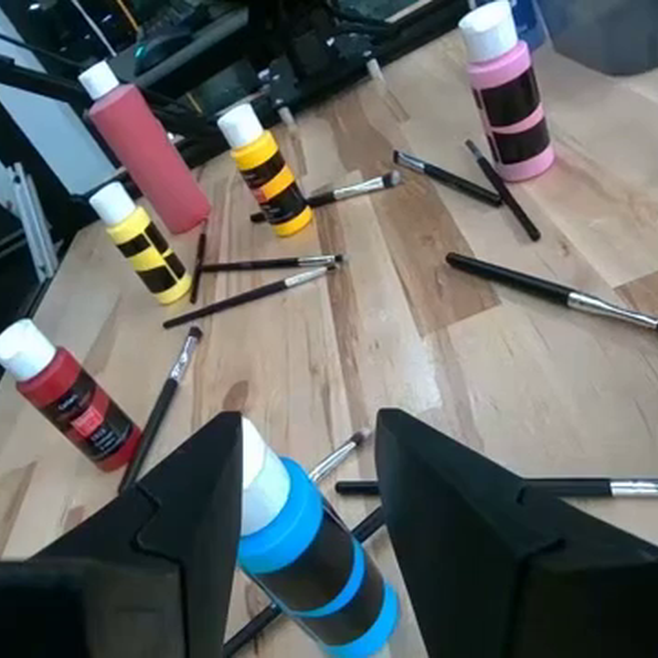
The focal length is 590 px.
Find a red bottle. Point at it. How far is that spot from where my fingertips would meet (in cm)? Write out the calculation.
Where the fingertips would meet: at (320, 430), depth ≈ 10.9 cm
Red bottle: at (123, 117), depth ≈ 51.5 cm
Ahead = object depth - fingertip depth = 51.5 - 10.9 = 40.6 cm
Right of the fingertips ≈ -13.2 cm
Down from the fingertips ≈ -20.3 cm
Distance = √(ahead² + right² + down²) = √(40.6² + (-13.2)² + (-20.3)²) = 47.3 cm
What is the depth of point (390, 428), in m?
0.10
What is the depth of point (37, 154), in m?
0.72
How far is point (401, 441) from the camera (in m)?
0.09
